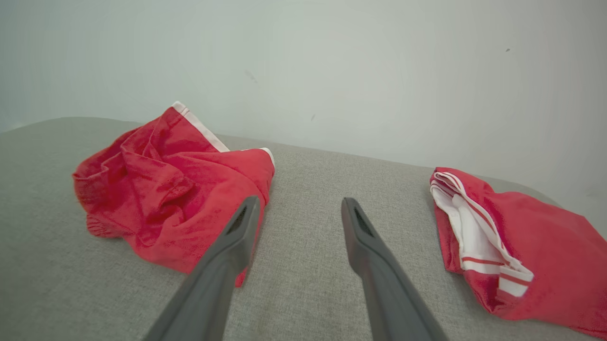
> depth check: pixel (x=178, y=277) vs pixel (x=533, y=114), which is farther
pixel (x=533, y=114)
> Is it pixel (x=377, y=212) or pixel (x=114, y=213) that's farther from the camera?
pixel (x=377, y=212)
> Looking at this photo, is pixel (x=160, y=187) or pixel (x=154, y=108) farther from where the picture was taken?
pixel (x=154, y=108)
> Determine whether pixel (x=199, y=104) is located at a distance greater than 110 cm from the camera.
no
